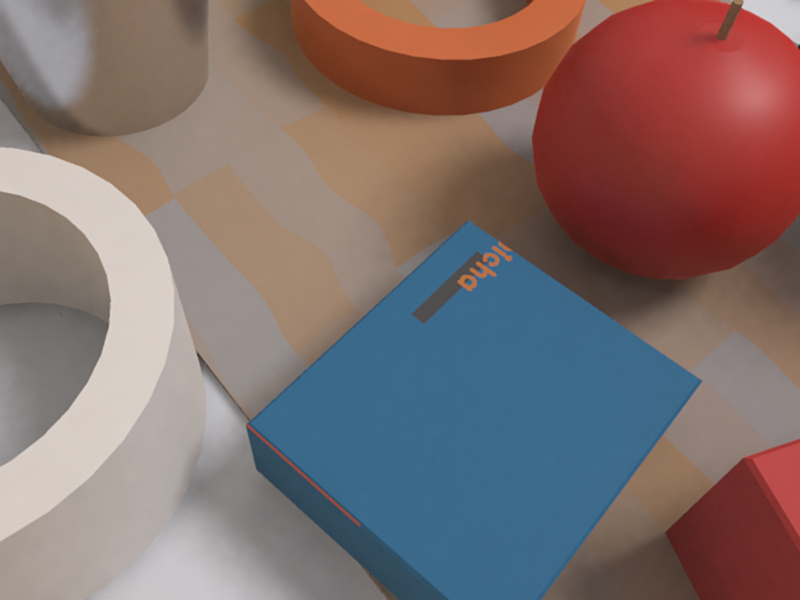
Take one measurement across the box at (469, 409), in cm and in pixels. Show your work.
True size ≈ 8.3 cm
Edges: (357, 561), (561, 285)
Apparent size = √((561 − 357)² + (561 − 285)²) = 343 px
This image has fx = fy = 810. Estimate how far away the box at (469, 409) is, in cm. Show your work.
Distance from the camera = focal length × true size ÷ apparent size = 810 × 8.3 ÷ 343 = 19.6 cm
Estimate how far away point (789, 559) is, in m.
0.154
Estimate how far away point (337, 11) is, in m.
0.267
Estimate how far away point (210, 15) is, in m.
0.299
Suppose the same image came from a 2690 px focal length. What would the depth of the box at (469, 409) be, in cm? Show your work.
Distance from the camera = focal length × true size ÷ apparent size = 2690 × 8.3 ÷ 343 = 65.1 cm
